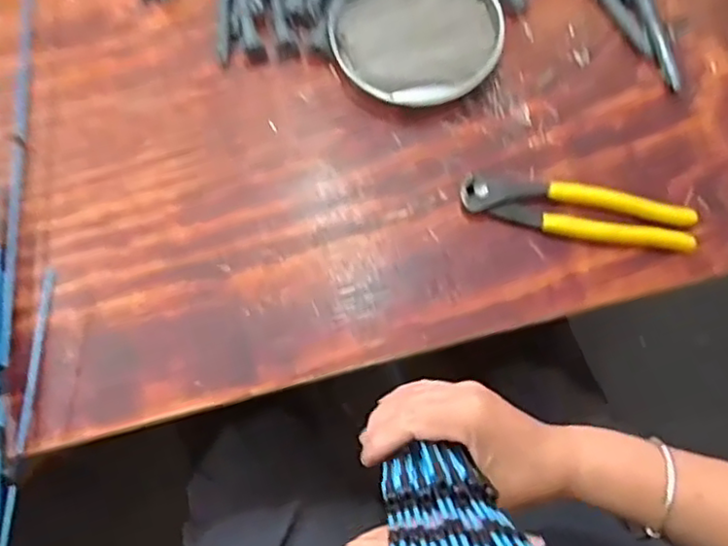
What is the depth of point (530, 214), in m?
0.458
